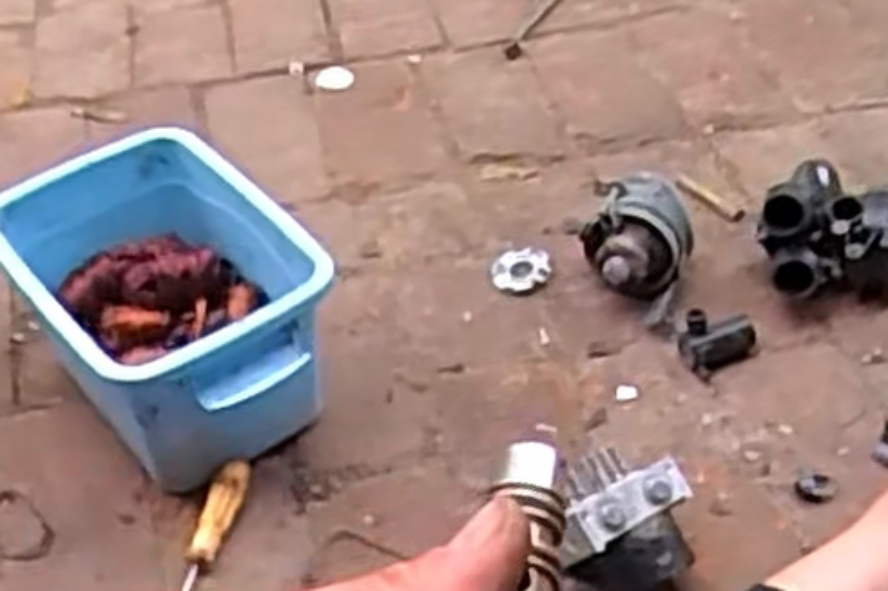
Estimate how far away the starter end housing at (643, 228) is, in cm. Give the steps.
Edge pixels: (642, 172), (642, 299)
Real size ≈ 10.8 cm
Apparent size = 299 − 172 = 127 px
Focal length ≈ 1290 px
Depth = focal length × real size ÷ apparent size = 1290 × 10.8 ÷ 127 = 109.7 cm
